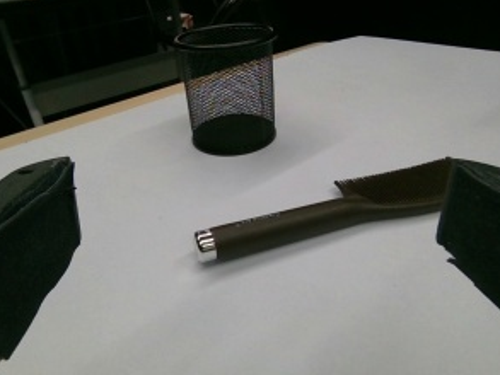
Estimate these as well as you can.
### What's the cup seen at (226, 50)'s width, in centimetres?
approx. 7.4 centimetres

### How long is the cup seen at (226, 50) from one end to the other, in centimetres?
approx. 12.4 centimetres

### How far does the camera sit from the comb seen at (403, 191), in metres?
approx. 0.256 metres

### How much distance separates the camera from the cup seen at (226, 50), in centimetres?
approx. 28.6 centimetres

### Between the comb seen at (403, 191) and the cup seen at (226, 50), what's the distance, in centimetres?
approx. 16.7 centimetres

